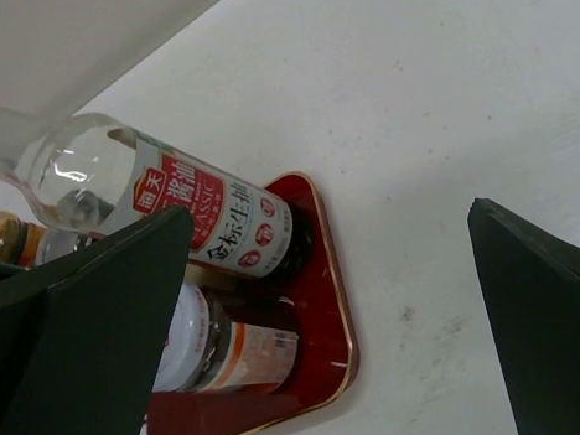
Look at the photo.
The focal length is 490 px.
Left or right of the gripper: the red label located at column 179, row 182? left
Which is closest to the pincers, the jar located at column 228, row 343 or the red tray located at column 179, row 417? jar
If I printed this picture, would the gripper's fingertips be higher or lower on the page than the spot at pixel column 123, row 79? lower
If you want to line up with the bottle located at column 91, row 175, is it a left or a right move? left
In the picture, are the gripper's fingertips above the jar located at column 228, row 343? yes
